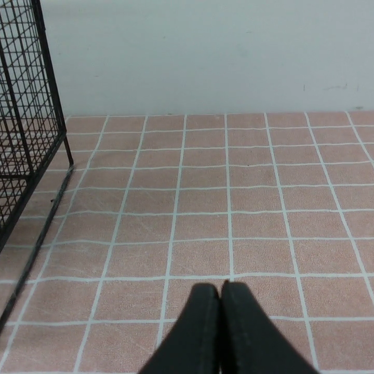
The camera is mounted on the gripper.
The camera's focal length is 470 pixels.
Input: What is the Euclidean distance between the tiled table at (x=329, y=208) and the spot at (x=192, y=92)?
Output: It comes to 9.6 inches.
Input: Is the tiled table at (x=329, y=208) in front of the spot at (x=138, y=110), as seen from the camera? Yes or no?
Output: Yes
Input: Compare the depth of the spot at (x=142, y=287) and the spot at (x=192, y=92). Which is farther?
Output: My answer is the spot at (x=192, y=92).
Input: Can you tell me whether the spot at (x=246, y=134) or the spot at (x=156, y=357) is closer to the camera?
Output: The spot at (x=156, y=357) sits closer.
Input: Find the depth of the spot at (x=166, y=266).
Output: Looks like 14.8 inches.
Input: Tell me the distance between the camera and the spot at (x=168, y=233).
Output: Approximately 16.1 inches.
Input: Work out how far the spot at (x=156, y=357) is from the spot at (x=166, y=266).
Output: Around 11.7 inches, point to point.
